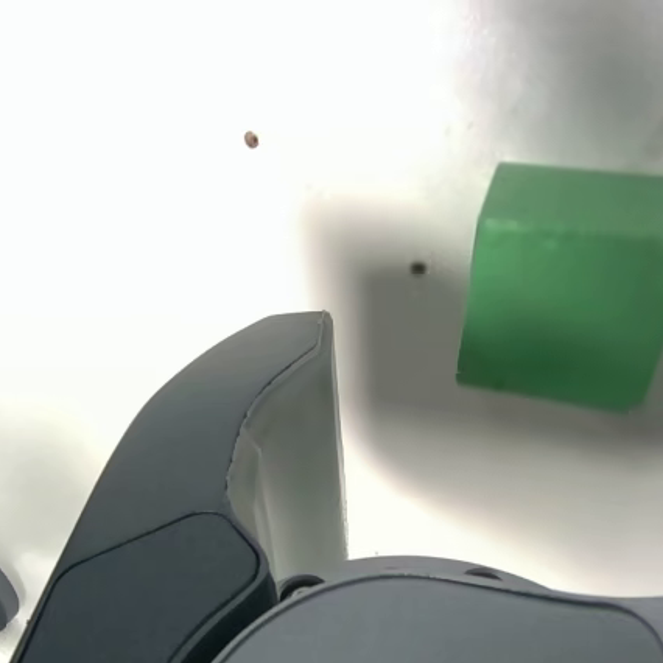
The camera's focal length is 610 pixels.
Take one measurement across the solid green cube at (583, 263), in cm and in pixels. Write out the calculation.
True size ~ 5.3 cm
Endpoints: (564, 400), (597, 173)
Size in pixels = sqrt((597 - 564)**2 + (400 - 173)**2) = 229 px
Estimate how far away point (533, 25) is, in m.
0.13
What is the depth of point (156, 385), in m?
0.23
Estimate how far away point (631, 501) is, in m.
0.19
